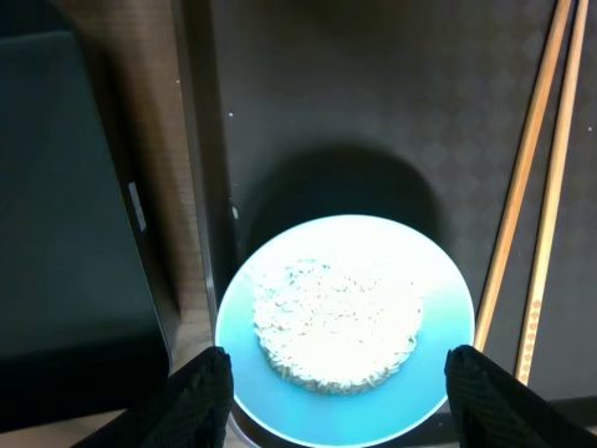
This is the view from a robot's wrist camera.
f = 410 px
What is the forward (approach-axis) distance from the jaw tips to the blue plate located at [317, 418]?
7.6cm

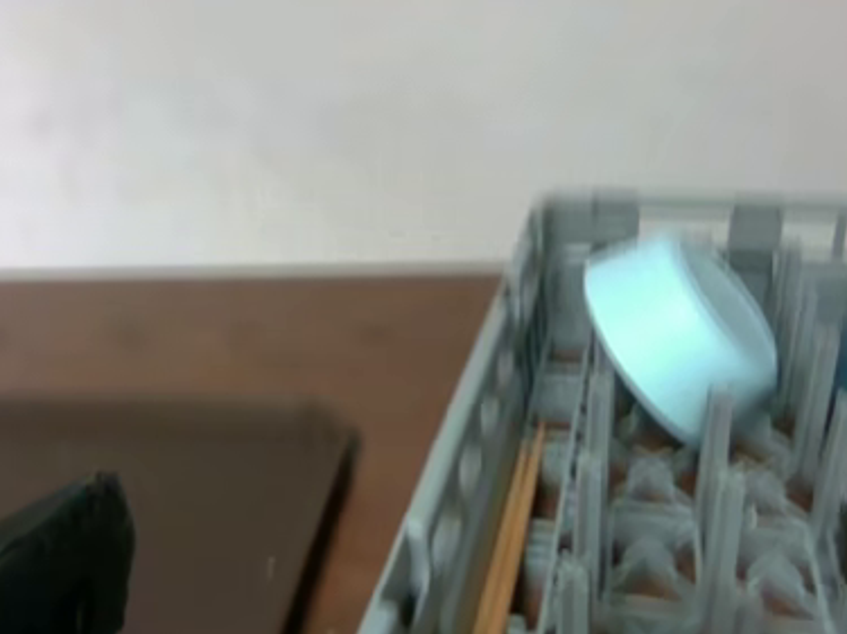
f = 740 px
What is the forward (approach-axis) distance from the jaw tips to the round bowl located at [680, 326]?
23.8cm

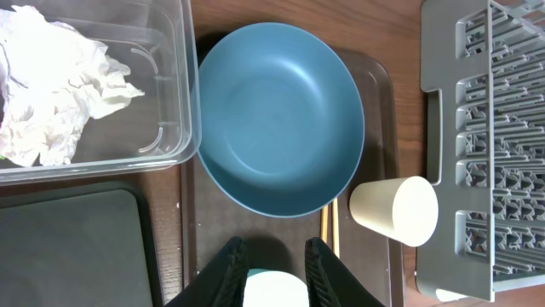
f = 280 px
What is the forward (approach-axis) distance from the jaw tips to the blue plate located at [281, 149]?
23.1cm

